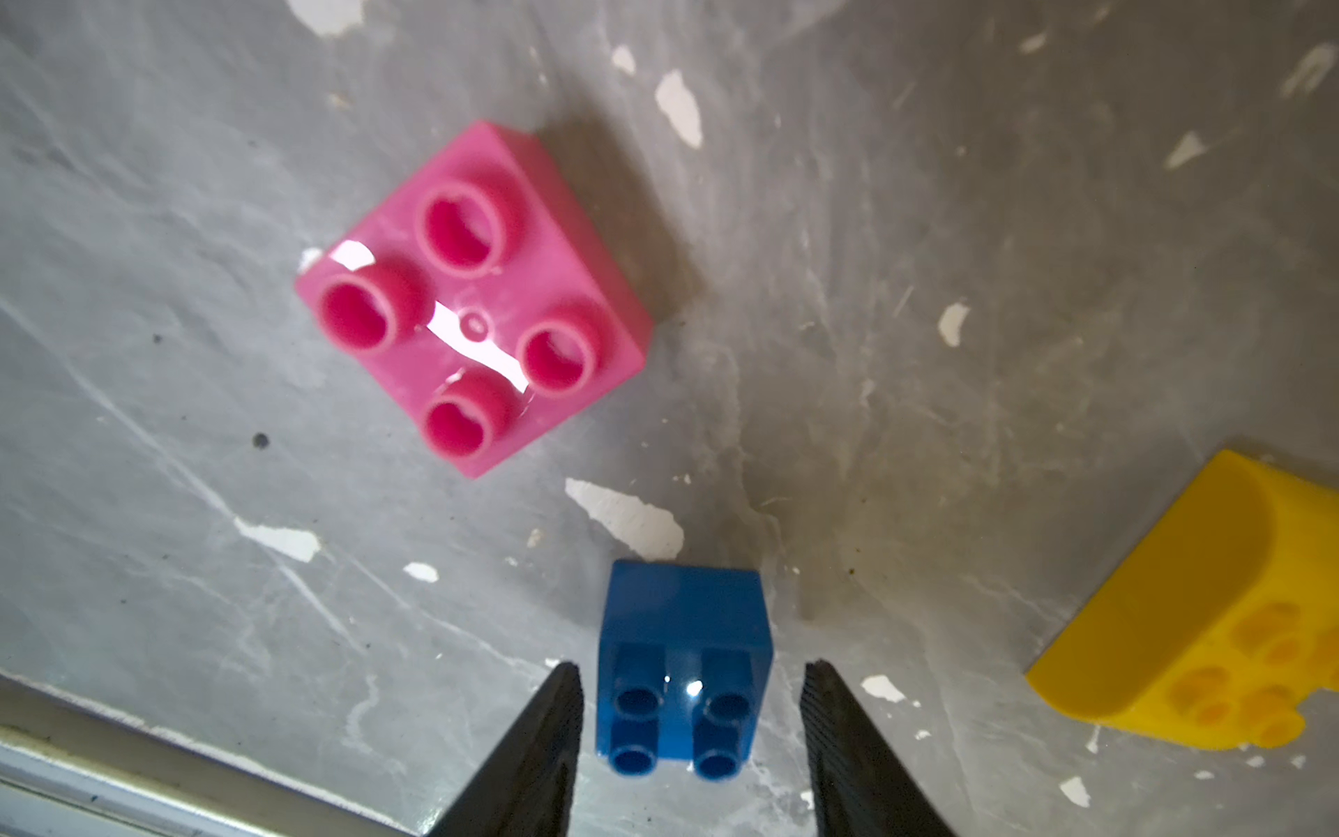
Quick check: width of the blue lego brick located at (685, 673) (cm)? 3.2 centimeters
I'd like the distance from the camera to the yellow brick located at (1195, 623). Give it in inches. 3.6 inches
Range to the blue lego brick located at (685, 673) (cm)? 8.9 centimeters
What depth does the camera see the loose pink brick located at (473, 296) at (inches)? 2.4 inches
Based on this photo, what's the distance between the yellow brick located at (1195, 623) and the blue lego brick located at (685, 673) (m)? 0.099 meters
